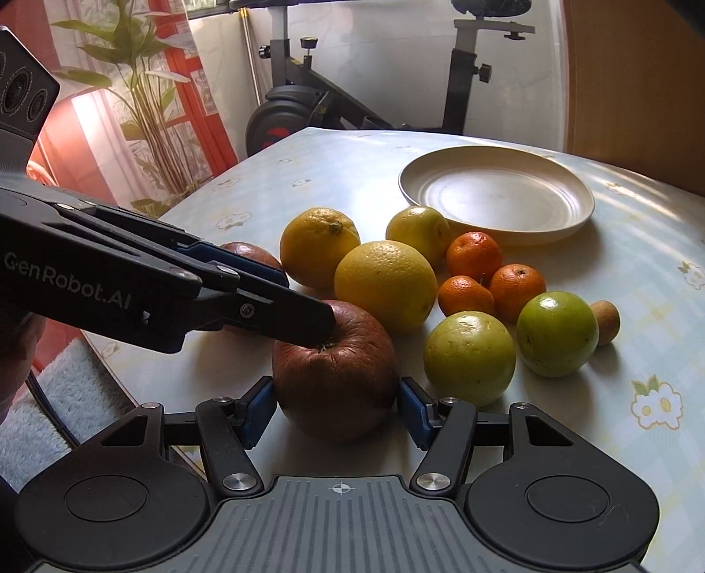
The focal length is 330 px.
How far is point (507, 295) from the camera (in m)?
0.175
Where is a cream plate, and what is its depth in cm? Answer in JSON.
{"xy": [522, 198], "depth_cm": 28.0}
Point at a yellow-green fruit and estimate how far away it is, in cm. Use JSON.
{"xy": [419, 227], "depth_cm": 21.4}
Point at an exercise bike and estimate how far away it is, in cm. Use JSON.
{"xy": [302, 98], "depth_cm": 89.1}
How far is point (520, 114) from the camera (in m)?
0.820
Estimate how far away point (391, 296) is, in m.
0.169
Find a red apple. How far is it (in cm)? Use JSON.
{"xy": [336, 390], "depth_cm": 11.6}
